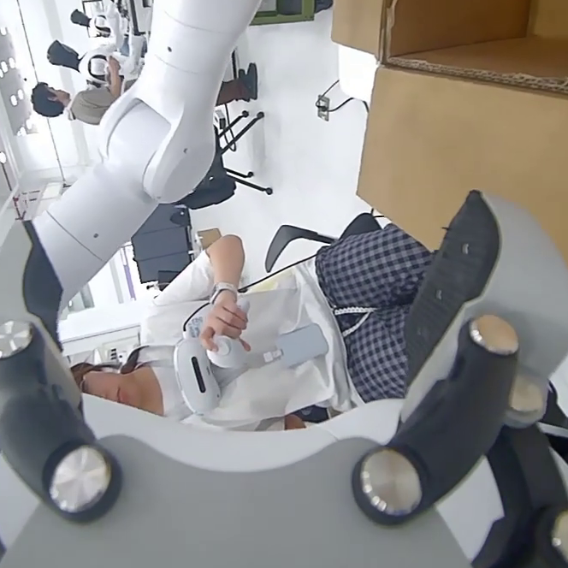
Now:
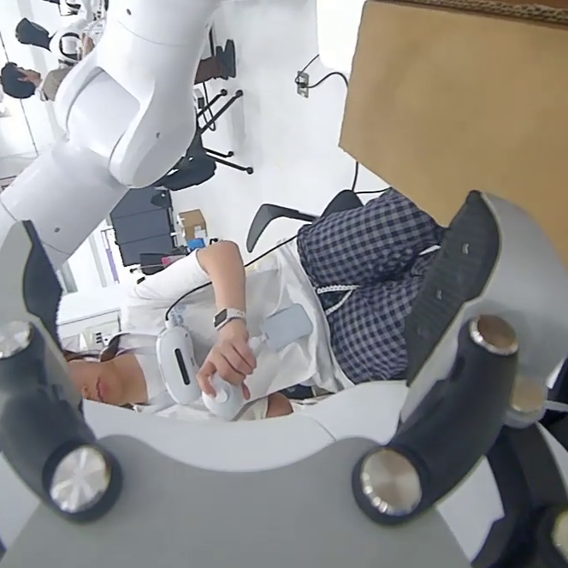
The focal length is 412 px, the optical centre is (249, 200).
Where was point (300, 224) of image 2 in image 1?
[319, 246]
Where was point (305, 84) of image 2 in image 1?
[326, 107]
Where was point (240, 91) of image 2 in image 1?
[261, 112]
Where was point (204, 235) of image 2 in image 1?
hidden
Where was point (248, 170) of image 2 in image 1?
[267, 191]
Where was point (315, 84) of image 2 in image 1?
[335, 108]
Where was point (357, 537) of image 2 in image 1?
on the gripper
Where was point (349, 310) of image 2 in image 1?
[366, 332]
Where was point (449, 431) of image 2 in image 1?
on the gripper
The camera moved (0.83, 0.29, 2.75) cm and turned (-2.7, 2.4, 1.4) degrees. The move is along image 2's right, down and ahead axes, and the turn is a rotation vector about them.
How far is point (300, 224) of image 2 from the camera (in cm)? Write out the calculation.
Same point in image 1: (319, 246)
Lens distortion: small
With the camera's turn undone = (319, 246) rotated by (2.7, -2.4, -1.4) degrees = (302, 225)
Parallax in x = 302 - 300 = 2 px, too small to triangulate
Depth by eye ≈ 110.4 cm
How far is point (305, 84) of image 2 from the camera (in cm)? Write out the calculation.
Same point in image 1: (326, 107)
Lens distortion: small
With the camera's turn undone = (326, 107) rotated by (2.7, -2.4, -1.4) degrees = (307, 85)
Parallax in x = 307 - 305 = 2 px, too small to triangulate
Depth by eye ≈ 203.0 cm
